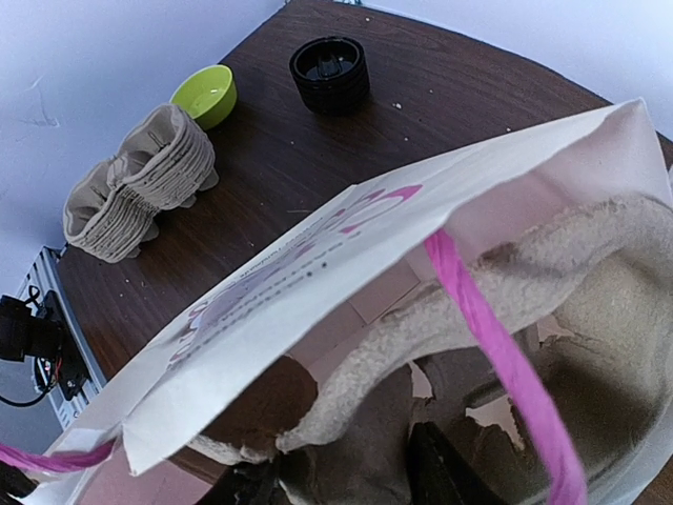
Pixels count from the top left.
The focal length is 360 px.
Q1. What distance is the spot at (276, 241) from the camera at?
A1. about 394 millimeters

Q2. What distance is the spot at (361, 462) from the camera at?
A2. about 73 millimeters

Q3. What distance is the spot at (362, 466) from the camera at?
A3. about 73 millimeters

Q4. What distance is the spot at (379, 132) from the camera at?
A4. about 411 millimeters

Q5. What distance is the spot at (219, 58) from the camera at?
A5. about 610 millimeters

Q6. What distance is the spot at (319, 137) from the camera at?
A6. about 432 millimeters

